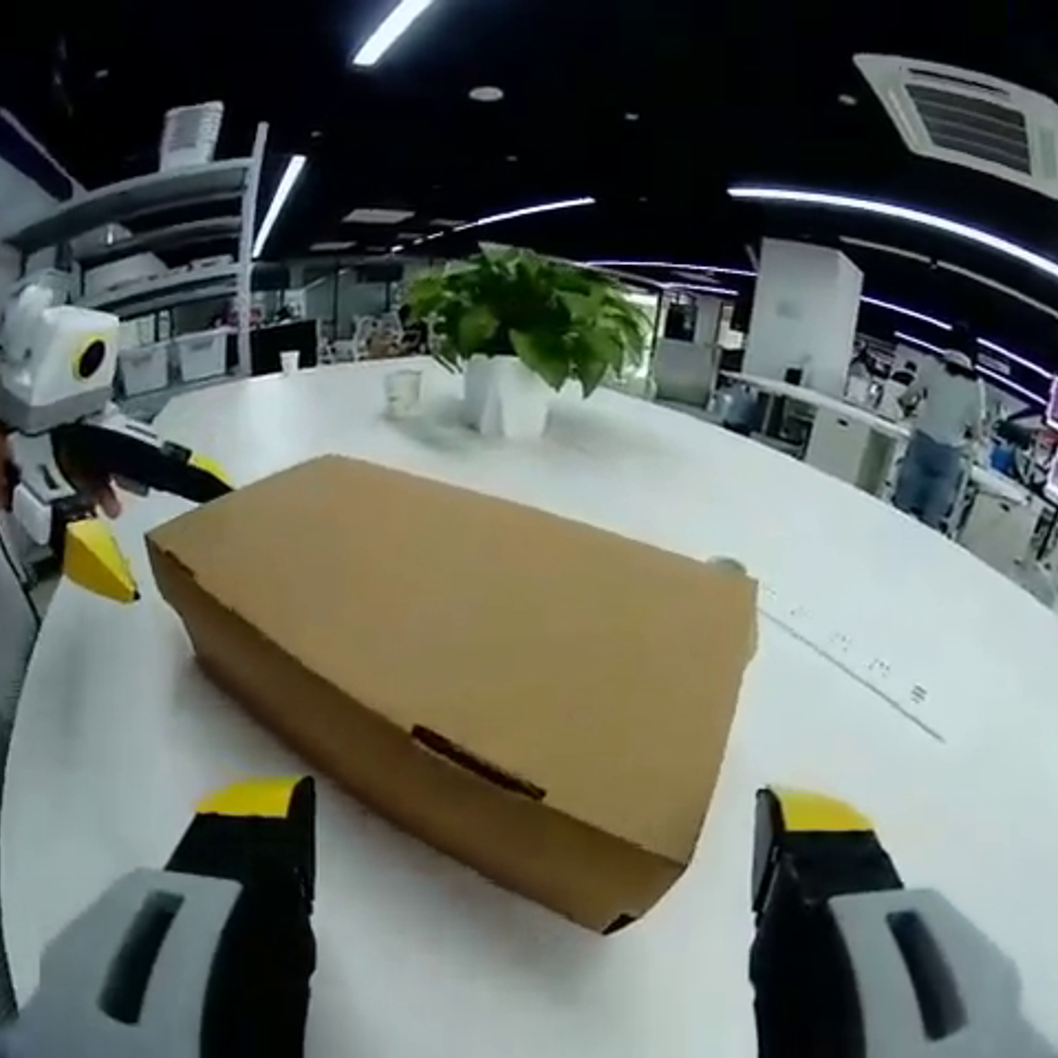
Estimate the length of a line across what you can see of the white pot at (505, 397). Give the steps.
Physical span ≈ 14.2 cm
Opposite edges: (463, 396), (552, 396)
Apparent span = 552 - 463 = 89 px
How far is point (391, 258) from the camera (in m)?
5.417
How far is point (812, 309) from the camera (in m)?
3.869
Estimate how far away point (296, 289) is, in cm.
510.8
